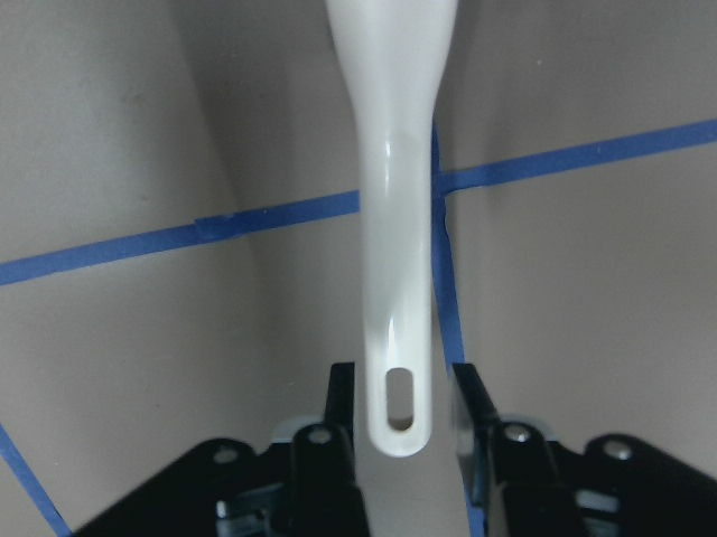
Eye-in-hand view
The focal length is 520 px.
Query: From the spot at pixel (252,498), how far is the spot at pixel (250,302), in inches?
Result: about 5.8 in
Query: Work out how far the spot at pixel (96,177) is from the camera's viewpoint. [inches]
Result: about 8.4 in
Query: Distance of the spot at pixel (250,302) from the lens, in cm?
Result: about 24.3 cm
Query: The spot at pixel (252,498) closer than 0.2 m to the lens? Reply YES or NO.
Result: YES
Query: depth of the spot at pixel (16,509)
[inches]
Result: about 11.6 in
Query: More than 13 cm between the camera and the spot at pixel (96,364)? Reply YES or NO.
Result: YES
